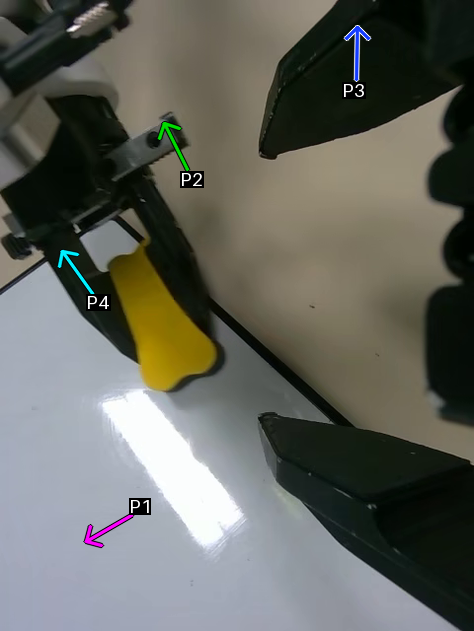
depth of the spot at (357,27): 2.4 in
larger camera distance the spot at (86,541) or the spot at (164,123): the spot at (86,541)
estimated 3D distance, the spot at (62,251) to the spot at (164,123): 2.6 in
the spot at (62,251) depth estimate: 6.2 in
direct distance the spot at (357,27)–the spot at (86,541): 7.7 in
